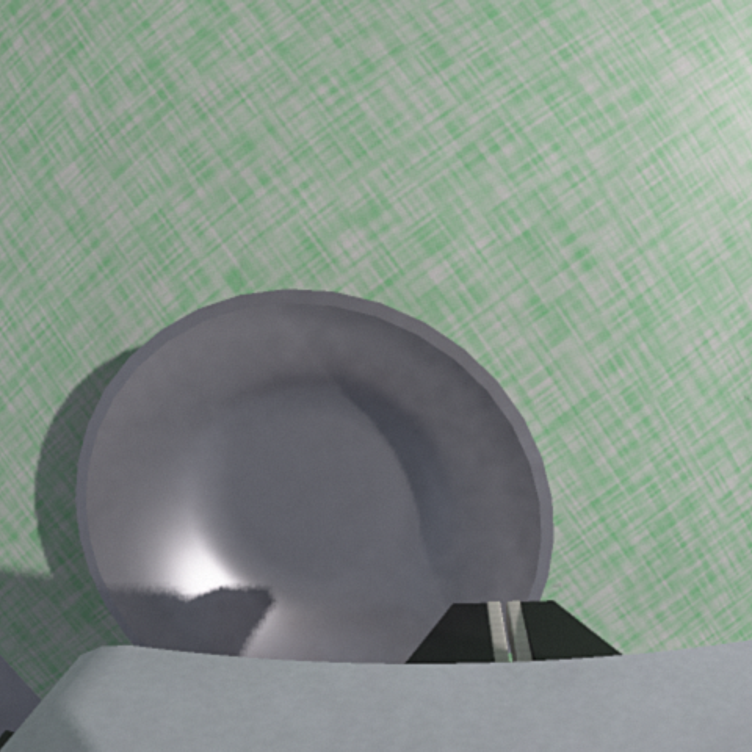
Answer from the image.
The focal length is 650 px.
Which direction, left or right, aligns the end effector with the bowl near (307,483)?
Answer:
left
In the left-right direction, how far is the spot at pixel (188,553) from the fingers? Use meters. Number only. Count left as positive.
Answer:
+0.081
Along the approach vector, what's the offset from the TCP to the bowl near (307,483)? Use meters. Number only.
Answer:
0.063
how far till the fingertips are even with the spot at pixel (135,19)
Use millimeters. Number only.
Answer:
64
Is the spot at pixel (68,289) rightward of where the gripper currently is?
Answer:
no
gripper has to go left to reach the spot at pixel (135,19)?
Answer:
yes
